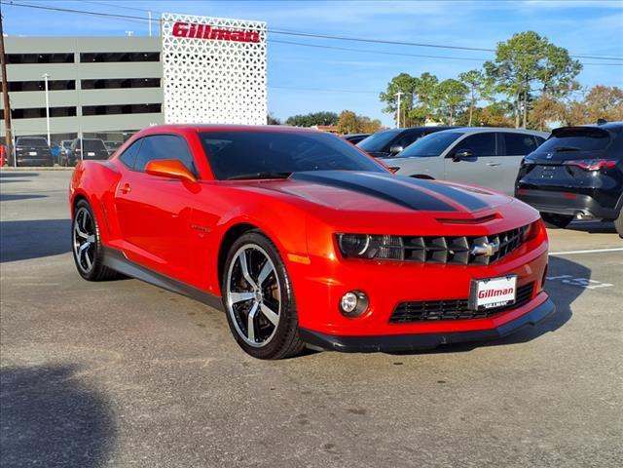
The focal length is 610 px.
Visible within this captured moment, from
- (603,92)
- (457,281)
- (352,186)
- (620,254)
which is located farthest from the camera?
(603,92)

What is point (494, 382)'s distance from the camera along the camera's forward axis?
3.25 meters

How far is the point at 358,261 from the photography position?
3090 millimetres

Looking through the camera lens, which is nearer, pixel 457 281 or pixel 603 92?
pixel 457 281

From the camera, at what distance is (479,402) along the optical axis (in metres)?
3.01

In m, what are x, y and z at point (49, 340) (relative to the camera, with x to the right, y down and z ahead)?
(-1.68, 0.68, 3.93)

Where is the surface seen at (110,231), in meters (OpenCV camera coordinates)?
(-1.69, -0.02, 5.14)

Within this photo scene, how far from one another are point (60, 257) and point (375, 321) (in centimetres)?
479

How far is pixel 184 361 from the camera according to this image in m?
3.56

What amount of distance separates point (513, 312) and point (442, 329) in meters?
0.55

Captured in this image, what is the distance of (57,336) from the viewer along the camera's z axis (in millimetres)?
4008

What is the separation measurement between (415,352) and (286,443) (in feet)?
4.04

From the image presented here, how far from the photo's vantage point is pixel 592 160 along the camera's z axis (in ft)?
26.5

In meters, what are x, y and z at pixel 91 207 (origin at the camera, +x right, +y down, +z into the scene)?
(-1.95, -0.24, 5.45)

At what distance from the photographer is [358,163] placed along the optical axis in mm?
4738

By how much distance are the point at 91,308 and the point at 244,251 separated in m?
1.79

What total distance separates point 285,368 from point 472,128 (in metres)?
8.63

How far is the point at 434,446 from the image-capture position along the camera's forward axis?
101 inches

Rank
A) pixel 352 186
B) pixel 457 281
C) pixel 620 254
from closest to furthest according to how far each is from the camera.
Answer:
1. pixel 457 281
2. pixel 352 186
3. pixel 620 254

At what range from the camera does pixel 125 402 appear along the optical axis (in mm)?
2982

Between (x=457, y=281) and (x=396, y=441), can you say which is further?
(x=457, y=281)

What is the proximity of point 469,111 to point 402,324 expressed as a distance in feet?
237
